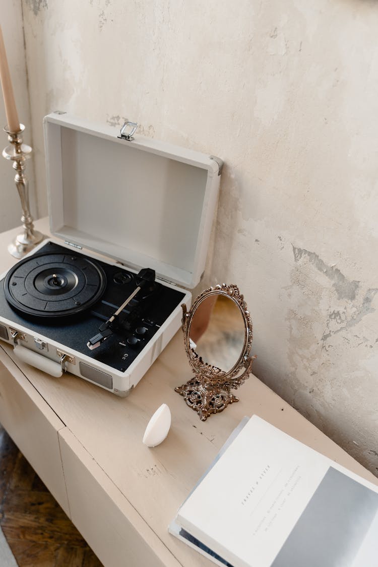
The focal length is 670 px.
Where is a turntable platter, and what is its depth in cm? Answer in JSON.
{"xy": [54, 285], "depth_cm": 124.5}
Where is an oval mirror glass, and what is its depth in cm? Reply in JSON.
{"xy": [218, 331], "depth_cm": 111.7}
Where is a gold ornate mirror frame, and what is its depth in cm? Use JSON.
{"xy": [207, 374], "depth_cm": 113.4}
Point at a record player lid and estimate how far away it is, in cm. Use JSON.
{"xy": [130, 196], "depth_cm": 130.3}
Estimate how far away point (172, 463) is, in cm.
107.2
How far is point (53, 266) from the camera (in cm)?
128.5
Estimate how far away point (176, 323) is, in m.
1.244
